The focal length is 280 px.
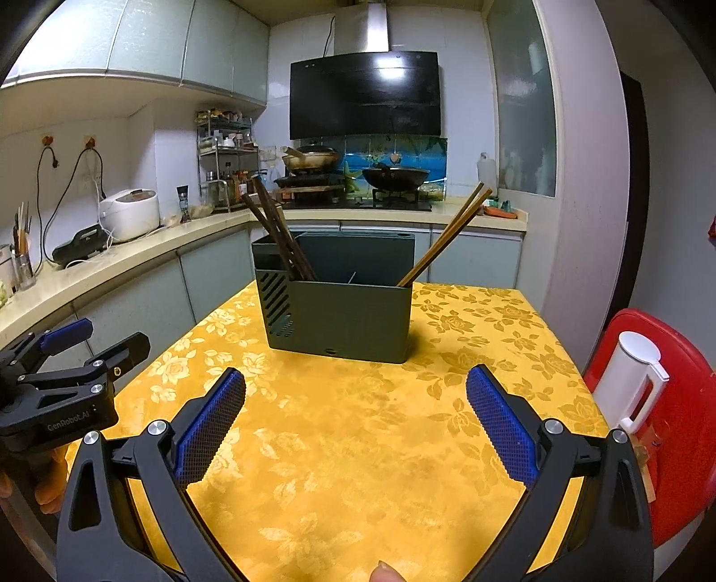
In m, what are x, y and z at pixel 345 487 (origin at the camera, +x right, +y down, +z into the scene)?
(-0.009, 0.172, 0.201)

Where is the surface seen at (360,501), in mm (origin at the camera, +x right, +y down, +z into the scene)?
(4, 177, 188)

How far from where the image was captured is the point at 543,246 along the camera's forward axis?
762mm

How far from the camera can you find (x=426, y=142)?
135.4 cm

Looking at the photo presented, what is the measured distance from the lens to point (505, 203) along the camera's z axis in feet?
3.365

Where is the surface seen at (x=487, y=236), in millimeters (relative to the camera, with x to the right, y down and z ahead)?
(514, -226, 976)

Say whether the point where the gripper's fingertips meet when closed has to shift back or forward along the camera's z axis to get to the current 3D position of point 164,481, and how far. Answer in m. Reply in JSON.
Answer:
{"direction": "back", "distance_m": 0.085}

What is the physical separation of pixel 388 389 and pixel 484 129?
1.555 meters

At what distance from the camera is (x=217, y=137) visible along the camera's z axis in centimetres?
113.8

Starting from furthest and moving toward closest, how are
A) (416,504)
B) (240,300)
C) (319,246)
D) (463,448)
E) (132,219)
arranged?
(132,219), (240,300), (319,246), (463,448), (416,504)

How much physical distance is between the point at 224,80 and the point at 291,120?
48.1 centimetres

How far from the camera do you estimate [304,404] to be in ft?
0.982

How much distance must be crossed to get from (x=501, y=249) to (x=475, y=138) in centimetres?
77.0

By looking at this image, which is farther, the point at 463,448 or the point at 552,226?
the point at 552,226

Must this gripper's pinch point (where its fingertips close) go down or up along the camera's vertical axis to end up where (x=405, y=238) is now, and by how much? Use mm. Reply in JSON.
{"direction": "up", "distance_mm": 107}

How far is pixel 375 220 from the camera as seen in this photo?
105.9cm

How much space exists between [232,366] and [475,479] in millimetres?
339

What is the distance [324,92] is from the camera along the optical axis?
48.29 inches

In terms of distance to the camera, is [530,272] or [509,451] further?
[530,272]

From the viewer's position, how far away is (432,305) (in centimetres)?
52.5

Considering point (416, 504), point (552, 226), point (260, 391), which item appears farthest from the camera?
point (552, 226)

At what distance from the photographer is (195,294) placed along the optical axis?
0.893 m

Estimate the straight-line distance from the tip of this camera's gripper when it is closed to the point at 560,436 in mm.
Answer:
94

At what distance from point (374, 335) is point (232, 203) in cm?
129.5

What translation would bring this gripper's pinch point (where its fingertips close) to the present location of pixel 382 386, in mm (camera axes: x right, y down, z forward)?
(32, 78, 200)

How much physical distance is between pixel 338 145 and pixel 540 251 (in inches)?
49.07

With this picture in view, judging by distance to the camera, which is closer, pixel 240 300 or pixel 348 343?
pixel 348 343
